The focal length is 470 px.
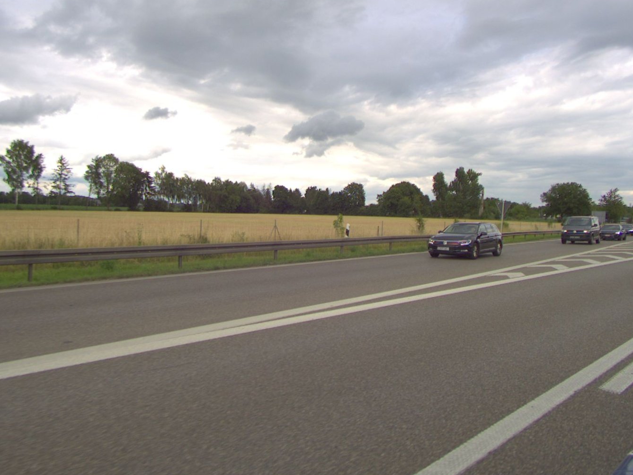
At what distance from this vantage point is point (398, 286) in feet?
34.9

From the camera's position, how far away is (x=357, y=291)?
9.62m

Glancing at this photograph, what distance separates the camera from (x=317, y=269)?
541 inches

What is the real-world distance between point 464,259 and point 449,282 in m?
7.16

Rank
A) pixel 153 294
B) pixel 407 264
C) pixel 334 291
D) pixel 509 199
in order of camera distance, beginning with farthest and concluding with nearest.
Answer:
pixel 509 199, pixel 407 264, pixel 334 291, pixel 153 294

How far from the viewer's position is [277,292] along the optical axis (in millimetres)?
9280

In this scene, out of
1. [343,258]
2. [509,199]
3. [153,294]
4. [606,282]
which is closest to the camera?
[153,294]

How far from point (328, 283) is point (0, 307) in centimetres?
644

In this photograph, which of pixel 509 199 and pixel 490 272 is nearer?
pixel 490 272

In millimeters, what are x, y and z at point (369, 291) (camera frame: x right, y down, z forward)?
(1063, 1050, 9906)

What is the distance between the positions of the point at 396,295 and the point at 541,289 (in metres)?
3.56

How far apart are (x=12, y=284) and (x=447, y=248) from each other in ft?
50.7

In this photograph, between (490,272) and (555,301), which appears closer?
(555,301)

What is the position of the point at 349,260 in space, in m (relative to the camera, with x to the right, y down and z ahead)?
(1.14, 0.76, 16.97)

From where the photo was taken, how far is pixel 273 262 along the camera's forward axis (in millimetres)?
15417

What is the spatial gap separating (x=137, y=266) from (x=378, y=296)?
6.82 m

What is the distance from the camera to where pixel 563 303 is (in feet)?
29.5

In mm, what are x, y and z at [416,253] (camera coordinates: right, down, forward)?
(4172, 626, 20542)

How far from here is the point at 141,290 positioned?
9110mm

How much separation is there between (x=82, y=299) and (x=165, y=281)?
8.36ft

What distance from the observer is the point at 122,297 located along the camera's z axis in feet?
27.1

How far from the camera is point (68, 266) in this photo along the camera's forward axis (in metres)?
12.6

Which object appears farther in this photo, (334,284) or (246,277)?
(246,277)
